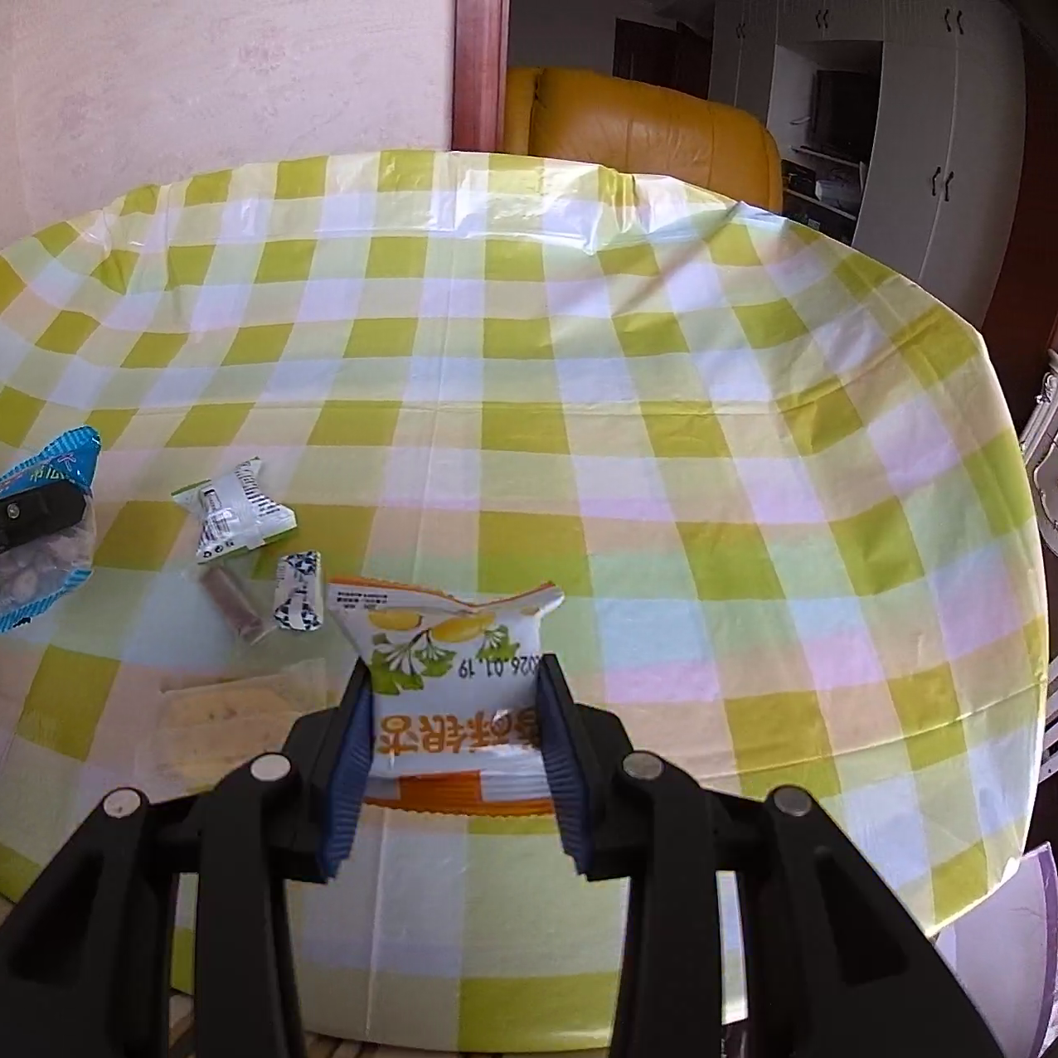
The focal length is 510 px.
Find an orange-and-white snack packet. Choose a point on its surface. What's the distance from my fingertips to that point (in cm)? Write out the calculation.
Where the fingertips would meet: pixel (462, 687), depth ≈ 12.9 cm
Orange-and-white snack packet: pixel (453, 667), depth ≈ 10.9 cm
Forward = object depth - fingertip depth = 10.9 - 12.9 = -2.0 cm
Right of the fingertips ≈ -0.2 cm
Down from the fingertips ≈ -1.0 cm
Total distance = sqrt(forward^2 + right^2 + down^2) = sqrt((-2.0)^2 + (-0.2)^2 + (-1.0)^2) = 2.2 cm
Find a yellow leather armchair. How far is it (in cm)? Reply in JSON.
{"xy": [565, 114], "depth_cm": 90.2}
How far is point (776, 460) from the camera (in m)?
0.300
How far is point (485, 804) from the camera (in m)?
0.106
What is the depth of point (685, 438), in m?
0.320
